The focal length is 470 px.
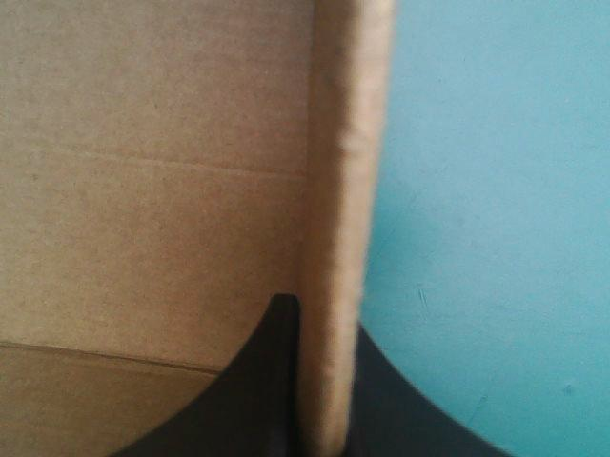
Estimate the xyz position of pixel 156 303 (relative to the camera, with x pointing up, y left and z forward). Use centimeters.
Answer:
(-4.0, 6.1, 19.6)

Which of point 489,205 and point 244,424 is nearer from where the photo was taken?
point 244,424

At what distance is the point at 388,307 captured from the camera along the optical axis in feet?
0.695

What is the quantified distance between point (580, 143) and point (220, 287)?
6.38 inches

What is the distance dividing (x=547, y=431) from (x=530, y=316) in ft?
0.178

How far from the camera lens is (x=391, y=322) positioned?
212 mm

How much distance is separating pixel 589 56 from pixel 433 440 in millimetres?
191

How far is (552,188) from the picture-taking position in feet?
0.664

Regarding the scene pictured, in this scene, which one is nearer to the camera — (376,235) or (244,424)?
(244,424)

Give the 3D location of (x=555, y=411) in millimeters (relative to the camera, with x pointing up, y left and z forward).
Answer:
(-92, -112, 212)

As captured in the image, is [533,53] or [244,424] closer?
[244,424]

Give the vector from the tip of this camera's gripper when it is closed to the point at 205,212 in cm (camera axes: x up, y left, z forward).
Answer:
(3.0, 4.1, 6.6)

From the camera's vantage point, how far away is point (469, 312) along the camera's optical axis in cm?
21.0

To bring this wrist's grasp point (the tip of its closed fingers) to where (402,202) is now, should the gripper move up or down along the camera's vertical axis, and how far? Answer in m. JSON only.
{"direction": "up", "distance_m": 0.034}

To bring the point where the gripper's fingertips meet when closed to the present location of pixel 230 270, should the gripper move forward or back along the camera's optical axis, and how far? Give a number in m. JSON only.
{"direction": "forward", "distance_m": 0.070}

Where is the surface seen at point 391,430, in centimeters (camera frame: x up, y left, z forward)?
(-3.1, -1.2, 6.6)

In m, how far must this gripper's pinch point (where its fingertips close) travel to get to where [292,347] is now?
0.027

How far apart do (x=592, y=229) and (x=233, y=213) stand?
153 millimetres

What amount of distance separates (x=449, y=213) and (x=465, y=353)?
64 mm

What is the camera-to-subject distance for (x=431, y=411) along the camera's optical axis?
2.84 inches

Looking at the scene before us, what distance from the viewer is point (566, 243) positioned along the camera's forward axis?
20.4 cm

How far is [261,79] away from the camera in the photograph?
0.177 m

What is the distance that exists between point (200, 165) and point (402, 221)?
90 millimetres

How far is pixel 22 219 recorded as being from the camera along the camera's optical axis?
0.620 feet

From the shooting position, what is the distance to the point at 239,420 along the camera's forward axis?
0.222 ft
